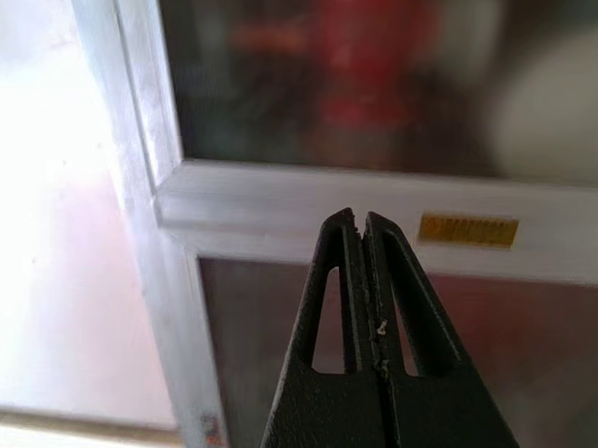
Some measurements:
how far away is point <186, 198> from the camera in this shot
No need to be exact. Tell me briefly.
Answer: Approximately 0.48m.
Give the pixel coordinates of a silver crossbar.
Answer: <591, 224>
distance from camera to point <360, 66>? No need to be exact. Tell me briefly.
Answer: It's 0.40m away.
